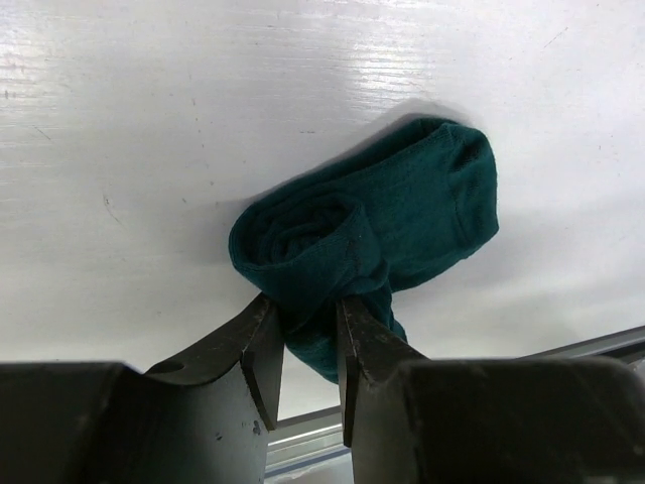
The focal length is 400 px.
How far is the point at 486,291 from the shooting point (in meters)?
0.24

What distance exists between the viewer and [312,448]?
1.080ft

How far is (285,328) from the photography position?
0.14 meters

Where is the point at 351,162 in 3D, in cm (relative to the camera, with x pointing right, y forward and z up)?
(0.9, 13.7, 2.9)

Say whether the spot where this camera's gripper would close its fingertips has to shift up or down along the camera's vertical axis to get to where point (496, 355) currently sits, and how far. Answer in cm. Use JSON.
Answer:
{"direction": "down", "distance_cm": 7.3}

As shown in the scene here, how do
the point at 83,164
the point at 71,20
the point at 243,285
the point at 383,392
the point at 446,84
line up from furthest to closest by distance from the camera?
the point at 243,285 → the point at 446,84 → the point at 83,164 → the point at 71,20 → the point at 383,392

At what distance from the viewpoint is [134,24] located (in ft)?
0.30

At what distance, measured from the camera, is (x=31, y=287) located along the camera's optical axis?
0.13m

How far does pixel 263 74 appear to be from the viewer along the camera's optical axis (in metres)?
0.11

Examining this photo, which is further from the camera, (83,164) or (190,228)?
(190,228)

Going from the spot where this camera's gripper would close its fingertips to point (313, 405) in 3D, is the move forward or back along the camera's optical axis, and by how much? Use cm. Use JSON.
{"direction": "forward", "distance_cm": 12.2}

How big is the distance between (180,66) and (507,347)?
31.4cm

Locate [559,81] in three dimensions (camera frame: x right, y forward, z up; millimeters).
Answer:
(86, 144, 61)

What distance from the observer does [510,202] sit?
185 mm

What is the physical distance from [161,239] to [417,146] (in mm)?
93

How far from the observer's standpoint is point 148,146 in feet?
0.36

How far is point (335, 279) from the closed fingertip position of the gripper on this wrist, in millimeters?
20

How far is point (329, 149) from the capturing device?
132 millimetres

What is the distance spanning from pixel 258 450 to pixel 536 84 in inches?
5.86

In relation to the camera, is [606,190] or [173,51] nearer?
[173,51]

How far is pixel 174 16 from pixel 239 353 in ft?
0.26

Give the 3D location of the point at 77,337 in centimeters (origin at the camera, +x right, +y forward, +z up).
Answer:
(-9.7, 15.3, -3.5)

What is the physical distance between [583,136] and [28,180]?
0.20m

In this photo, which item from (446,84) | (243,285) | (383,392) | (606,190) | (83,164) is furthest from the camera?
(606,190)

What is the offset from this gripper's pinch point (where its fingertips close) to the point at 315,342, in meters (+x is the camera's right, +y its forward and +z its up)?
(0.002, -0.007, -0.018)

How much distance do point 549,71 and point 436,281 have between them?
112 millimetres
